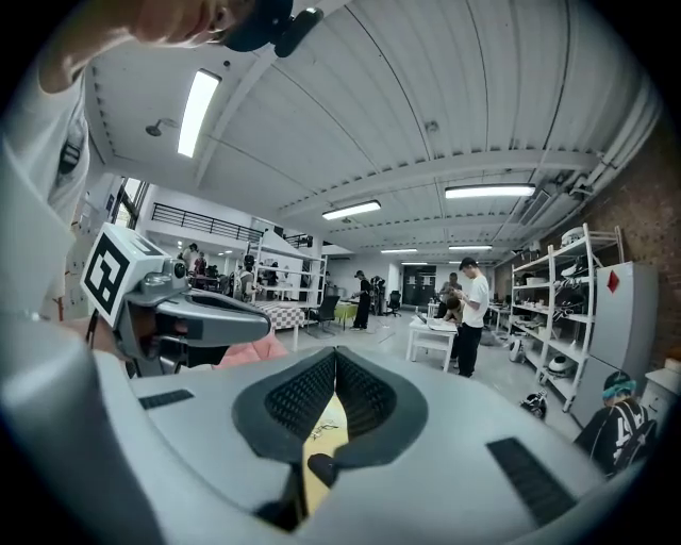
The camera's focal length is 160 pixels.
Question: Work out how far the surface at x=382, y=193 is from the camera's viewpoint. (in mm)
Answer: 2683 mm

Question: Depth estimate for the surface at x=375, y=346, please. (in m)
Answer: 3.12 m

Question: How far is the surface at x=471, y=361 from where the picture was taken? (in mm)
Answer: 1520 mm

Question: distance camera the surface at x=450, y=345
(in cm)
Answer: 159 cm

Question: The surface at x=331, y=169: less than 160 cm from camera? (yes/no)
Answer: no

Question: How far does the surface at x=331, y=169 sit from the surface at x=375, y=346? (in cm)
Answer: 338 cm

